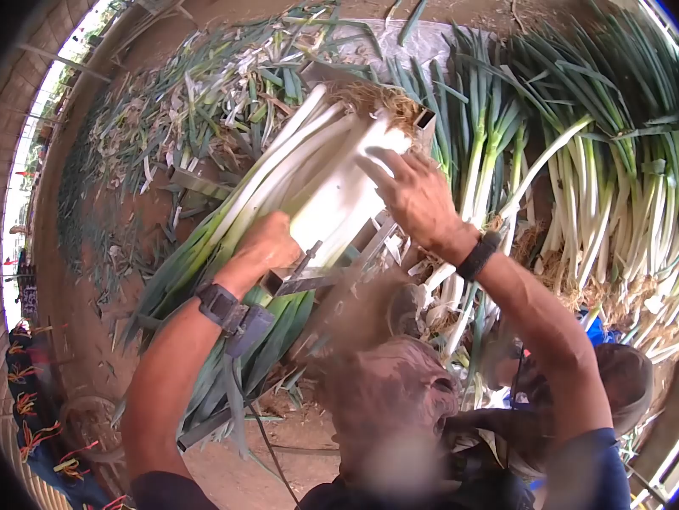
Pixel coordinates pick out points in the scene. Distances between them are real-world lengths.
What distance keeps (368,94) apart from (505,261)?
0.358 meters

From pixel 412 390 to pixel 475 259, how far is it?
0.165m

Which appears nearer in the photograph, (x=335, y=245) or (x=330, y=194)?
(x=330, y=194)

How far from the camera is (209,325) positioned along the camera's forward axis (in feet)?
0.795

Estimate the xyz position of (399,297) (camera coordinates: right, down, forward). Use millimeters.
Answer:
(157, 112, 662)

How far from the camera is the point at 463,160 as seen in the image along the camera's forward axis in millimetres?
624

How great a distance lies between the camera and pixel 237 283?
0.861 ft

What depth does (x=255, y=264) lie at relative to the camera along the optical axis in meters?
0.282

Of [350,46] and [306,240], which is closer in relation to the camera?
[306,240]

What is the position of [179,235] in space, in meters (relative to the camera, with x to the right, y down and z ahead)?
(-0.661, -0.083, 0.927)

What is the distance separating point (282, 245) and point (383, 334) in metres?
0.471

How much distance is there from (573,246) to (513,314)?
427mm

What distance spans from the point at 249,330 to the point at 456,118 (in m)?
0.761

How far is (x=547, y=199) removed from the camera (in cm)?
53.9

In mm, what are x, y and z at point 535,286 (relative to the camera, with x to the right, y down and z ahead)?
(226, 36, 239)

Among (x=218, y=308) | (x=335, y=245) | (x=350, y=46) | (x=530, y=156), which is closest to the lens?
(x=218, y=308)

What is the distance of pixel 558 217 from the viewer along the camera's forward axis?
1.663 feet

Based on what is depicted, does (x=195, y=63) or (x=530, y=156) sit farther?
(x=195, y=63)

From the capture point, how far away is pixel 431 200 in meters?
0.290

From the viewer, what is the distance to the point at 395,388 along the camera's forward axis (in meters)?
0.214

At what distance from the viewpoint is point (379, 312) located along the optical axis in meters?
0.691

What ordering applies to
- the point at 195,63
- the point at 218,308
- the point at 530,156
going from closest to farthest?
the point at 218,308
the point at 530,156
the point at 195,63

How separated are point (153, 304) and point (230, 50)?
1.218m
